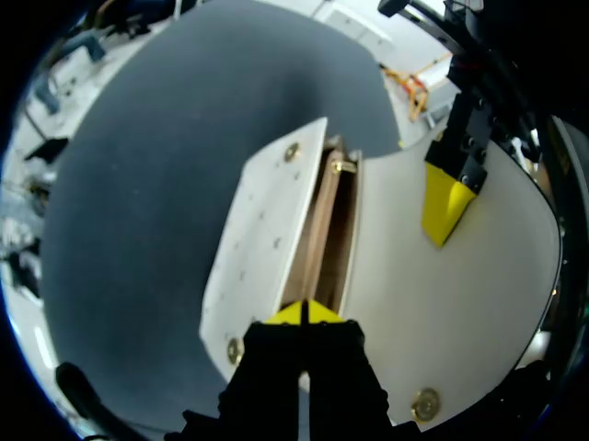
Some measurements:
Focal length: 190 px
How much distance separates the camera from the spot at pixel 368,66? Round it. 49 centimeters
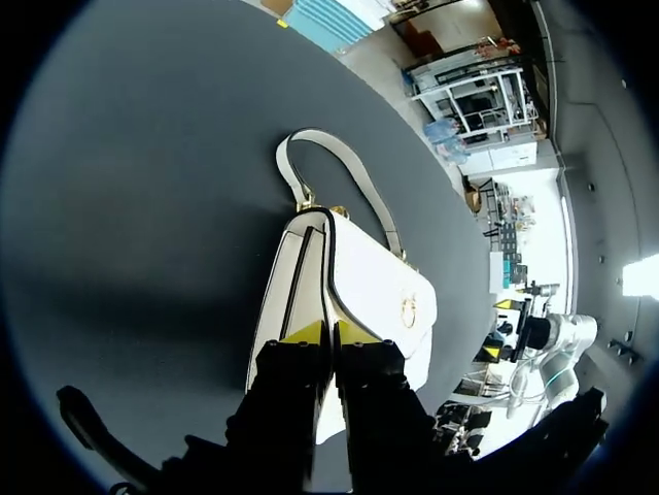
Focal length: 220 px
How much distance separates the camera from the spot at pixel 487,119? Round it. 261 centimeters
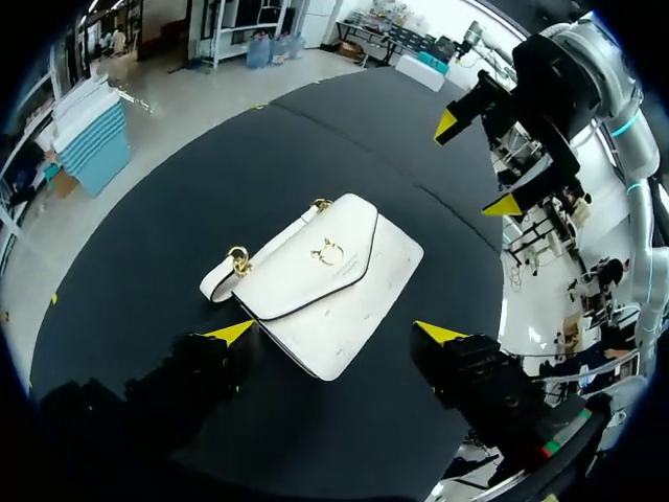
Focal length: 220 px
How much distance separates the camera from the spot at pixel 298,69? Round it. 246 centimeters
